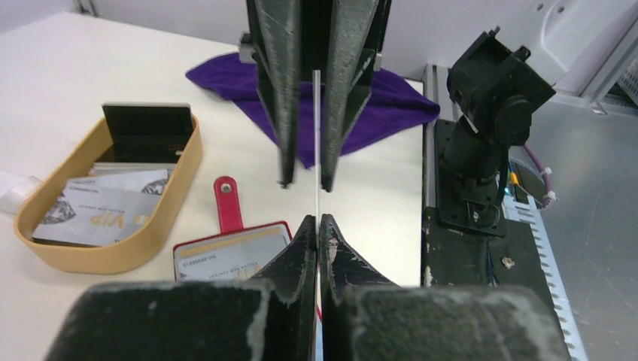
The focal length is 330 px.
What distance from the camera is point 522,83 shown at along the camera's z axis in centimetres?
28.5

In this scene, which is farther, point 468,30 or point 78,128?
point 468,30

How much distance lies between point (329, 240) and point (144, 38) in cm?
63.5

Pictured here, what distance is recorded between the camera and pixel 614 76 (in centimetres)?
55.2

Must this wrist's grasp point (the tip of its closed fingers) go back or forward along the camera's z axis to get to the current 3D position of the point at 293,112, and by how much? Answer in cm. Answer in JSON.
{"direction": "back", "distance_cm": 2.3}

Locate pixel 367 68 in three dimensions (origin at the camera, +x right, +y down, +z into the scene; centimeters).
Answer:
(2.3, -6.0, 17.2)

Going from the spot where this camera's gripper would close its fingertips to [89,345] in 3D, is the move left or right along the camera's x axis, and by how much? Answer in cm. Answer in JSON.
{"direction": "left", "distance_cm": 2.0}

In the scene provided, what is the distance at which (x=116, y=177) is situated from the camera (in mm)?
300

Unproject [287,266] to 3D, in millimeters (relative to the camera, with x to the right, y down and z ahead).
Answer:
(-10, 23, 87)

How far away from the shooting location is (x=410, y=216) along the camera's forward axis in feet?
1.122

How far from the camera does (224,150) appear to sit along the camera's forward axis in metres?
0.386

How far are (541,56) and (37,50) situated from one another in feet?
2.257

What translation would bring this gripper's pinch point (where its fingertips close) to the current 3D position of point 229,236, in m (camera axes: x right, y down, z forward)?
(-0.079, 0.028, 0.129)

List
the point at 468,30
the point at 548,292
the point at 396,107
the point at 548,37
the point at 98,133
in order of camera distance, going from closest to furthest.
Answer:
the point at 548,37 < the point at 548,292 < the point at 98,133 < the point at 396,107 < the point at 468,30

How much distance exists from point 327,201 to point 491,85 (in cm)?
18.9

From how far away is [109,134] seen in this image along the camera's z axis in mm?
345

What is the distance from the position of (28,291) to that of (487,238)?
0.400 meters

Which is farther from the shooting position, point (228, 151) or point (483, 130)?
point (228, 151)

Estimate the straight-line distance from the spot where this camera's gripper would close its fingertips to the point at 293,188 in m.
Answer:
0.208

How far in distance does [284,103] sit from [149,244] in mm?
203

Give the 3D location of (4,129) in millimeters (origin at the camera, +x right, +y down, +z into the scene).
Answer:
(-368, -60, 372)

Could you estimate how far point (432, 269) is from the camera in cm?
29.8

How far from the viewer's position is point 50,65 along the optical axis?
0.482m

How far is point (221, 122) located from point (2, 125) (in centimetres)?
24.6

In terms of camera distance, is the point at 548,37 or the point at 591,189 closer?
the point at 548,37

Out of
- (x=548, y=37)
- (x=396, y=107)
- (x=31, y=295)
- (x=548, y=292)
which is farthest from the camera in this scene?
(x=396, y=107)

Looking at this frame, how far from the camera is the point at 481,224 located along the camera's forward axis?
13.08 inches
